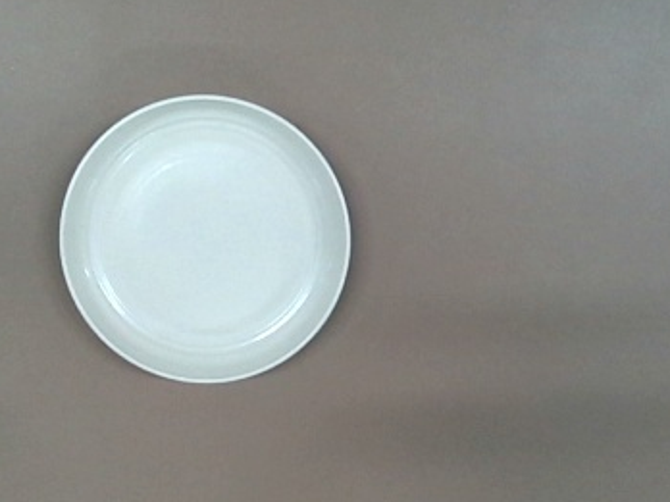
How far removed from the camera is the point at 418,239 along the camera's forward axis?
548 millimetres

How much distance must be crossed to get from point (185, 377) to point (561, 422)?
11.40 inches

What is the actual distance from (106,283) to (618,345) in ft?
1.26

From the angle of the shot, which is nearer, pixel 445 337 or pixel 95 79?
pixel 95 79

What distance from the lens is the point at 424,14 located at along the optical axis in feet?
1.73

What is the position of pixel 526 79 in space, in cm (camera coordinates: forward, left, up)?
(54.2, -13.2, 11.8)

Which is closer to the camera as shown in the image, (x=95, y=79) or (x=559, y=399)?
(x=95, y=79)

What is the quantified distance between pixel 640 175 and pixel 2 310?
470 millimetres

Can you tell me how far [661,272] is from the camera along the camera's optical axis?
0.57m

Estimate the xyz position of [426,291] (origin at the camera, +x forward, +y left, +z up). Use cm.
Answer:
(55.4, -6.6, -3.0)

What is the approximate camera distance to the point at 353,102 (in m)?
0.53

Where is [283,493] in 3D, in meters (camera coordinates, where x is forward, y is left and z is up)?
(0.564, 0.039, -0.188)

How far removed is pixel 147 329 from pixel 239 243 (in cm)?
9.1

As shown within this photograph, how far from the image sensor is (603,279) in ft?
1.87

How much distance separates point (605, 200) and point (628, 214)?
0.068 feet

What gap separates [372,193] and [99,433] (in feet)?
0.89

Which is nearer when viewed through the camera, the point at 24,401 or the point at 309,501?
the point at 24,401

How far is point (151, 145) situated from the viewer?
1.662ft

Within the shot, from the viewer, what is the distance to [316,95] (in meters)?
0.53

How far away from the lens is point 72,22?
19.53 inches

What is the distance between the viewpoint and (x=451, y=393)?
56.8 centimetres
